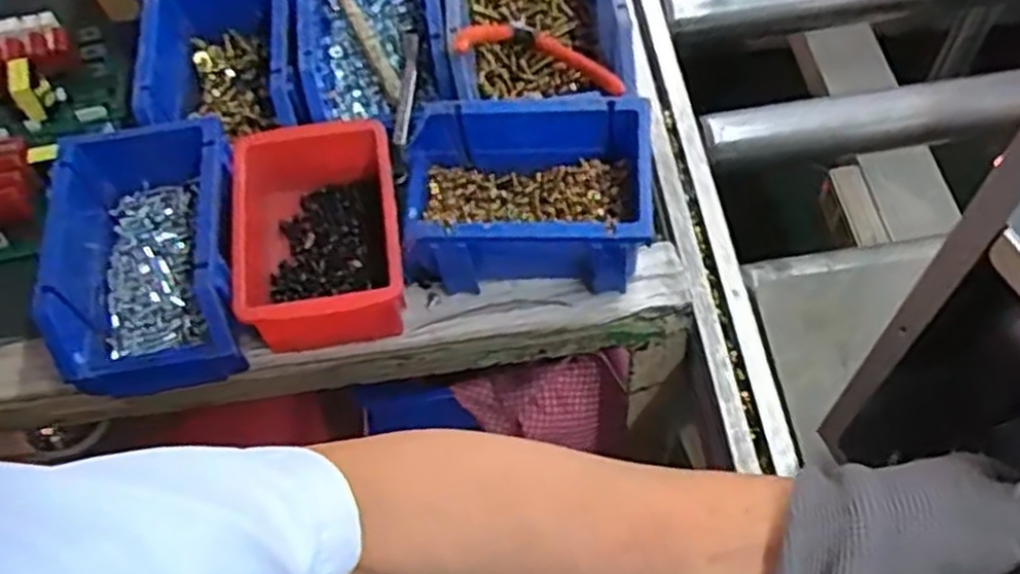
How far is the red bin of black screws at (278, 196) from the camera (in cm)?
51.0
